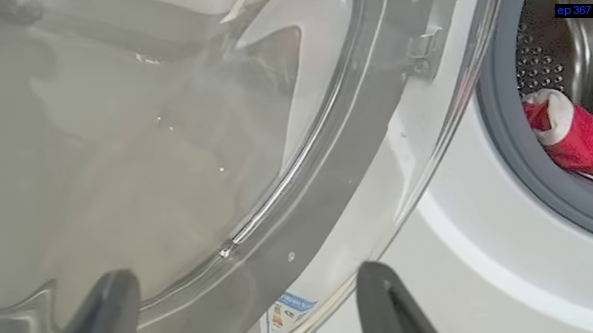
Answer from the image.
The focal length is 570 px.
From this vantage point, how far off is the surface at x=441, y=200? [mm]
473
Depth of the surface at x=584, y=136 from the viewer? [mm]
479
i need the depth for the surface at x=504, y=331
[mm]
496
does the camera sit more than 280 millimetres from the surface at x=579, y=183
yes
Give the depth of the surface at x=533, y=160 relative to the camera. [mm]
440
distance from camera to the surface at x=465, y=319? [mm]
501
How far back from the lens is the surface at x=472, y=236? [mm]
480
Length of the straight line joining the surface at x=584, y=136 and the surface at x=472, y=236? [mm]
123
